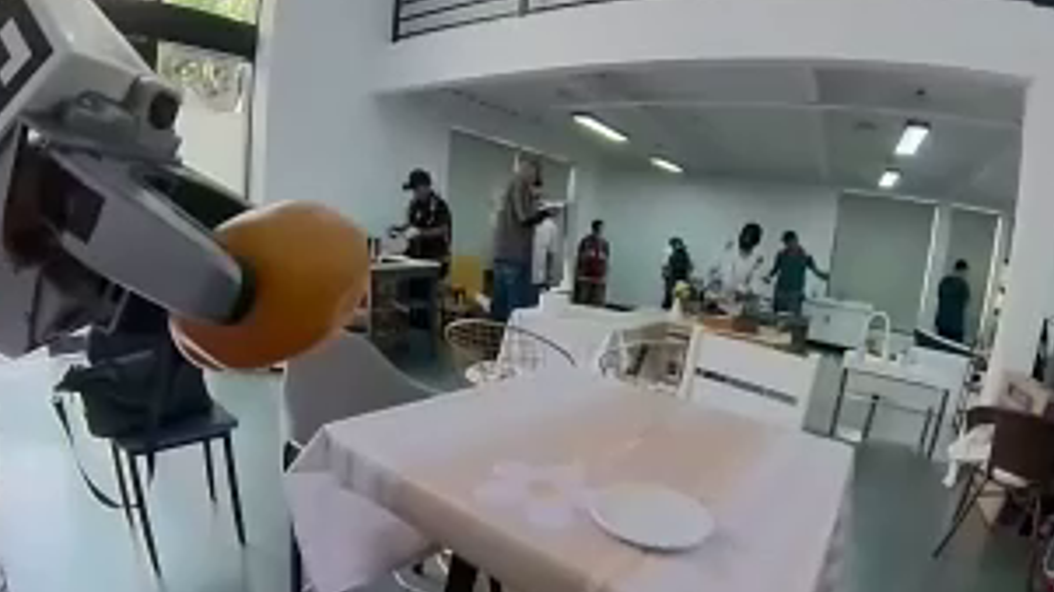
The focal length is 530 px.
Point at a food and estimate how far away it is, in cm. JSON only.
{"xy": [281, 281], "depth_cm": 18.7}
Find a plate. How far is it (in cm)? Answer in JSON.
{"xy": [649, 520], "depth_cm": 60.6}
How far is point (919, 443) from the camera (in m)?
3.041
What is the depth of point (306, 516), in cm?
82.2
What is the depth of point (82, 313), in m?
0.206
